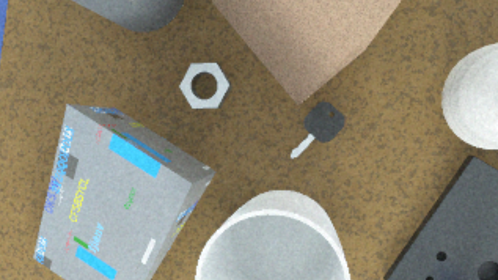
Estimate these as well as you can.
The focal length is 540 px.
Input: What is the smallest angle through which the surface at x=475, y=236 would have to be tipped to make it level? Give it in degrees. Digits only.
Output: 0
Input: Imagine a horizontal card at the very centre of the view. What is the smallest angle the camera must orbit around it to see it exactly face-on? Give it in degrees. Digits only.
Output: 7
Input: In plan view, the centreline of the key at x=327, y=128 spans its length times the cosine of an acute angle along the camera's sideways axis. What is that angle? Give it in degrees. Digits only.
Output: 47
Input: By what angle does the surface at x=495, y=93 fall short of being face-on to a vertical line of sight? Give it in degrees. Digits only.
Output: 21
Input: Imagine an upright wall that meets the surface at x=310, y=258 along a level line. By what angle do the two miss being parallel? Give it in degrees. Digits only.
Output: 90
